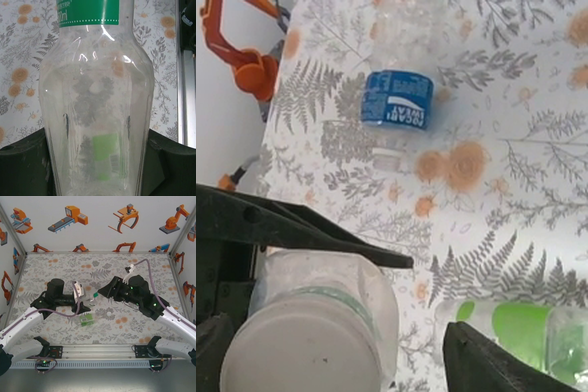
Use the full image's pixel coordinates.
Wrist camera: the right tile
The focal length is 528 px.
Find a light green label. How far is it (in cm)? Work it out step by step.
Location: (542, 336)
Edges: (494, 334), (546, 337)
Size in pixels = √((546 − 494)² + (337 − 334)²) = 52 px
Real size ≈ 3.5 cm
Depth = focal length × real size ÷ size in pixels = 528 × 3.5 ÷ 52 = 35.5 cm
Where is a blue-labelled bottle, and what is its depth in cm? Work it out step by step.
Location: (396, 95)
Edges: (369, 76), (433, 84)
Size in pixels = √((433 − 369)² + (84 − 76)²) = 64 px
Real size ≈ 5.9 cm
Depth = focal length × real size ÷ size in pixels = 528 × 5.9 ÷ 64 = 48.7 cm
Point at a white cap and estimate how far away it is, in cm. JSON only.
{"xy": [309, 379], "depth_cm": 12.5}
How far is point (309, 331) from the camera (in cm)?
12.5
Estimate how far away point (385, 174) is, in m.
0.551
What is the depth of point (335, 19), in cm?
64.3
